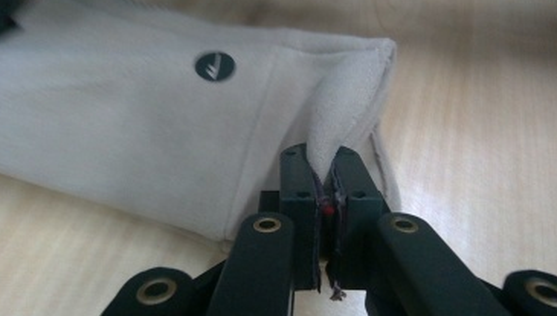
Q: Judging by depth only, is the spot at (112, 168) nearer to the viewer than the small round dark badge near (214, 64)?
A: yes
